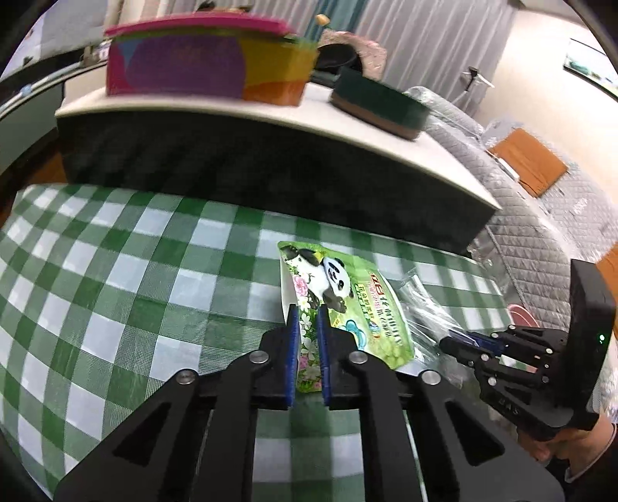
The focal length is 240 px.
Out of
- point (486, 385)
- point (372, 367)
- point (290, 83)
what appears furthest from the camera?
point (290, 83)

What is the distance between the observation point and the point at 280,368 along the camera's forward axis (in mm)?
75

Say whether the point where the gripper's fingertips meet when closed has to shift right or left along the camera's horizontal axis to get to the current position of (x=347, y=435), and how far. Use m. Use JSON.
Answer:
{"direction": "right", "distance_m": 0.025}

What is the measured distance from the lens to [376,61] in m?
0.537

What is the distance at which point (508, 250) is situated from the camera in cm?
62.0

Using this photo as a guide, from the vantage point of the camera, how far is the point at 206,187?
21.3cm

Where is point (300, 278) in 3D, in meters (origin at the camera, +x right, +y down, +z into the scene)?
(-0.005, 0.015, 0.136)

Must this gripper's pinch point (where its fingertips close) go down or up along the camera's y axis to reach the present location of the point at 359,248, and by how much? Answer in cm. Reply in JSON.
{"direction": "up", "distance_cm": 3.8}

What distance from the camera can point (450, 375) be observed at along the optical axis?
169mm

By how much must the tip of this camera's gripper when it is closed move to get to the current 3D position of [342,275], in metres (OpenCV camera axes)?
(0.022, -0.019, 0.028)

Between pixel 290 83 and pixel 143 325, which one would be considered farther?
pixel 290 83

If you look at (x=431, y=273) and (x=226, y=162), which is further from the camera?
(x=431, y=273)

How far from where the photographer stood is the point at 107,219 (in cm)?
16.6

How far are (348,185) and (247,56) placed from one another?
0.520 feet

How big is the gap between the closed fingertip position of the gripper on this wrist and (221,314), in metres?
0.066

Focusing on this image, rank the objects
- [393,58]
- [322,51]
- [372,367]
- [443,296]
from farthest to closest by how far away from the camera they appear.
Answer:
1. [393,58]
2. [322,51]
3. [443,296]
4. [372,367]

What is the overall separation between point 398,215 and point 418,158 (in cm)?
7.0

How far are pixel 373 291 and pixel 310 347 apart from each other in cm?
7.2

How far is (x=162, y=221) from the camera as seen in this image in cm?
18.7

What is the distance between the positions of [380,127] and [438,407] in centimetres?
29.0

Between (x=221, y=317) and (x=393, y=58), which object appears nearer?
(x=221, y=317)

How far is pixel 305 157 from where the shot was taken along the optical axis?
20.0cm

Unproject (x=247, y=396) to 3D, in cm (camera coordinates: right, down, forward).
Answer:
(-1.8, 4.2, 5.9)

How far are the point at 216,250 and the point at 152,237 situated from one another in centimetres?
6.1

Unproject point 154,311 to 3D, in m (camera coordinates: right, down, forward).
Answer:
(-0.108, 0.042, 0.137)

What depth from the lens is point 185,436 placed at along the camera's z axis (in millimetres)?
44

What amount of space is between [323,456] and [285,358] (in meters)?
0.094
